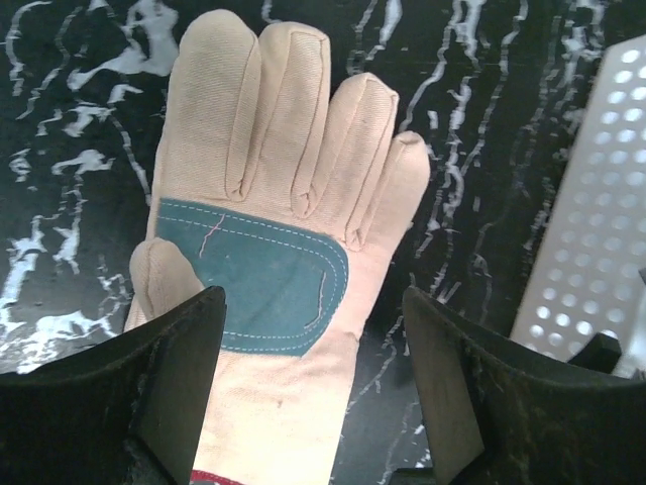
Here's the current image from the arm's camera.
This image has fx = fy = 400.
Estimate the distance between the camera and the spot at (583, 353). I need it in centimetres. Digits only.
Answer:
21.7
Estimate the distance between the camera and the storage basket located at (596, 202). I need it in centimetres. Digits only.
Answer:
27.5
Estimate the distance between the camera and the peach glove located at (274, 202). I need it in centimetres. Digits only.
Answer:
18.9
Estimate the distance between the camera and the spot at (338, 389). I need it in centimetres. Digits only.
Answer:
22.4
